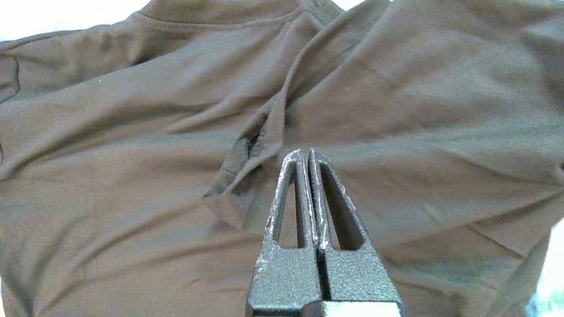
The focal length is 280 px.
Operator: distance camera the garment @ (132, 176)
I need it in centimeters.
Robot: 23.1 cm from the camera.
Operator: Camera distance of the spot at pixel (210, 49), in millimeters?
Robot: I'd say 193 mm.
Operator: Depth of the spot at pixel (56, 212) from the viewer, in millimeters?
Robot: It's about 272 mm away.
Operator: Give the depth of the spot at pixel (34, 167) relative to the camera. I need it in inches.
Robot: It's about 10.5 in away.
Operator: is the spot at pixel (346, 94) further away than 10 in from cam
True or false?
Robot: false
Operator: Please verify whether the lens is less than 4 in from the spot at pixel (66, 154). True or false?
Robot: false
